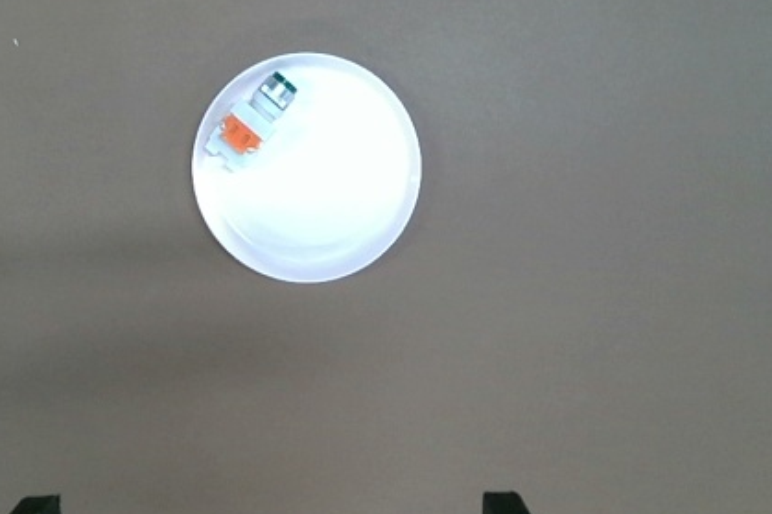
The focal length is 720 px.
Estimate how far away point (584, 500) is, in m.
0.637
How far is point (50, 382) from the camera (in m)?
0.616
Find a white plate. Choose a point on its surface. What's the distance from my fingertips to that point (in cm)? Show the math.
Where the fingertips would meet: pixel (272, 507), depth ≈ 16.4 cm
White plate: pixel (325, 198), depth ≈ 59.5 cm
Forward = object depth − fingertip depth = 59.5 − 16.4 = 43.1 cm
Right of the fingertips ≈ 1.6 cm
Down from the fingertips ≈ -10.1 cm
Total distance = √(forward² + right² + down²) = √(43.1² + 1.6² + (-10.1)²) = 44.3 cm
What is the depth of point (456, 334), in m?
0.614
